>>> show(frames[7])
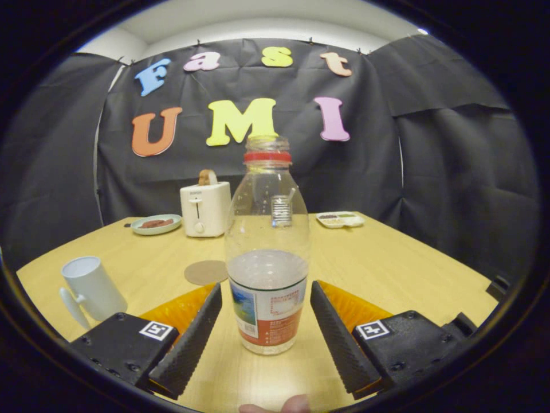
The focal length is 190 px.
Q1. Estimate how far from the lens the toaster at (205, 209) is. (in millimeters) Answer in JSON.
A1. {"value_mm": 499}

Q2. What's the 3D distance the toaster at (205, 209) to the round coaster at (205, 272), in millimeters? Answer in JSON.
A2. {"value_mm": 249}

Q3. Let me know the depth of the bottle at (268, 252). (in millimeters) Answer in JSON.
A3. {"value_mm": 116}

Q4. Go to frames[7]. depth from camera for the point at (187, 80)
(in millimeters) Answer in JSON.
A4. {"value_mm": 775}

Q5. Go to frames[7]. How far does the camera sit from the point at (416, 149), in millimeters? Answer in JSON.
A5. {"value_mm": 734}

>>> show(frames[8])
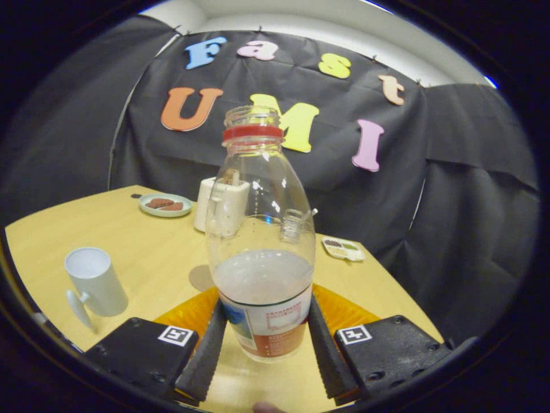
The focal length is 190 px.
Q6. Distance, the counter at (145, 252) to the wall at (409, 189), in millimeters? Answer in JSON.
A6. {"value_mm": 1157}

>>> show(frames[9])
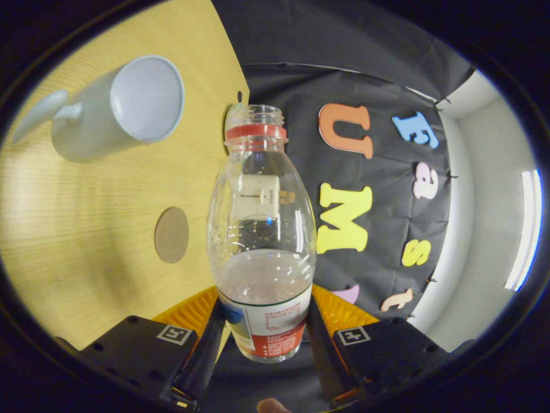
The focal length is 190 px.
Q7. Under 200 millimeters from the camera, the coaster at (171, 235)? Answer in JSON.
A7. {"value": false}

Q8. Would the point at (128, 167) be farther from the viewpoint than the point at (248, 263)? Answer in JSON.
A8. {"value": true}

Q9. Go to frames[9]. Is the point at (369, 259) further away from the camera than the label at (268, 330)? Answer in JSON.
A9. {"value": true}

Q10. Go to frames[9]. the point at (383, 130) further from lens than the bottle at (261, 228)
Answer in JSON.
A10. {"value": true}

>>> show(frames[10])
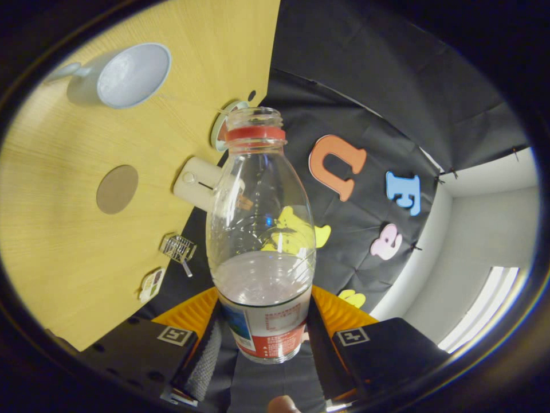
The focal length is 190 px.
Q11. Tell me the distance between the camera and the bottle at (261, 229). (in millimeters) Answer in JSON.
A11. {"value_mm": 88}

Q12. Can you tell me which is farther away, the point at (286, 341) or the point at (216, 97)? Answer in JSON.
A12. {"value": "point at (216, 97)"}

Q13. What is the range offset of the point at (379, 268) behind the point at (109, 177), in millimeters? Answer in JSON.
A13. {"value_mm": 813}

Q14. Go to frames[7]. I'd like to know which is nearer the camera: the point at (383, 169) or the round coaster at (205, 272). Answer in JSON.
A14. {"value": "round coaster at (205, 272)"}

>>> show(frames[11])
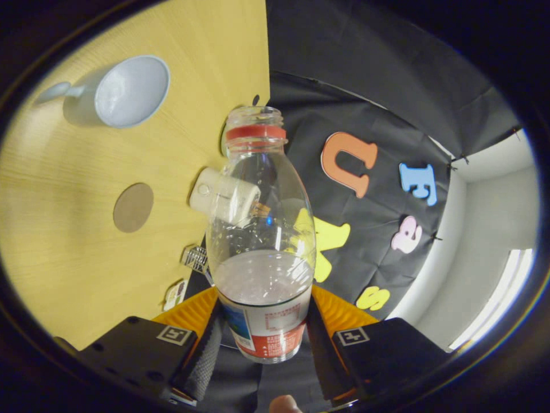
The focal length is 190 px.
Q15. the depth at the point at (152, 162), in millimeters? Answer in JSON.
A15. {"value_mm": 274}

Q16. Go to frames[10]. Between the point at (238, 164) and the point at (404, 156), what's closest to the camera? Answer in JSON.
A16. {"value": "point at (238, 164)"}

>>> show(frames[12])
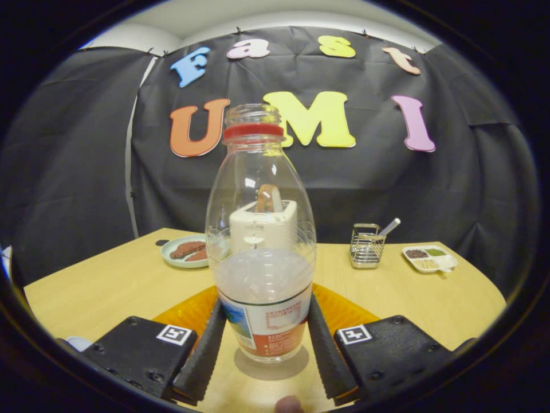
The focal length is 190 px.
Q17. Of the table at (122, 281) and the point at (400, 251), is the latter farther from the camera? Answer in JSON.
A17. {"value": true}

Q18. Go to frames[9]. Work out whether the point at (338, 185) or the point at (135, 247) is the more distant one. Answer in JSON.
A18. {"value": "point at (338, 185)"}

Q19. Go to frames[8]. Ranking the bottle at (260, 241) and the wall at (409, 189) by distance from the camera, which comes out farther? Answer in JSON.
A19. {"value": "wall"}

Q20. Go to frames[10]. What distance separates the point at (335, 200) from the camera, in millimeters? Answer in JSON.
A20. {"value_mm": 920}

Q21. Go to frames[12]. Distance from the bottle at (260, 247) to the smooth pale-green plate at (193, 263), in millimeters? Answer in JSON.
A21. {"value_mm": 391}

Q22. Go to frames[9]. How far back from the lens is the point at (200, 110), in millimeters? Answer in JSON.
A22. {"value_mm": 347}

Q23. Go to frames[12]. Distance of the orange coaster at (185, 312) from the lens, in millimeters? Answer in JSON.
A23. {"value_mm": 86}

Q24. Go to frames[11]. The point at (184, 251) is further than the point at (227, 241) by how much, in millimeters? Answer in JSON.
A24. {"value_mm": 498}

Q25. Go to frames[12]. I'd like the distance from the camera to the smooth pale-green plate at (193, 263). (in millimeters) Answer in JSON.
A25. {"value_mm": 405}

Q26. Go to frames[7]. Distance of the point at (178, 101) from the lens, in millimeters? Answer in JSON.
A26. {"value_mm": 789}

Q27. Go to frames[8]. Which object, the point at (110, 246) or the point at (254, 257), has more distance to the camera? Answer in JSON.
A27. {"value": "point at (110, 246)"}

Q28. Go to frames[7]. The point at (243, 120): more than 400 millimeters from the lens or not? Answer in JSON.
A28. {"value": true}

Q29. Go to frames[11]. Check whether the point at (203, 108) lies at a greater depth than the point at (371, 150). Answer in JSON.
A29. {"value": false}

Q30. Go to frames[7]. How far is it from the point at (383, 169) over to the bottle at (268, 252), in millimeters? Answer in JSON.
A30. {"value_mm": 973}

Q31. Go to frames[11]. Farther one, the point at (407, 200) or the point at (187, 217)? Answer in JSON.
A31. {"value": "point at (407, 200)"}

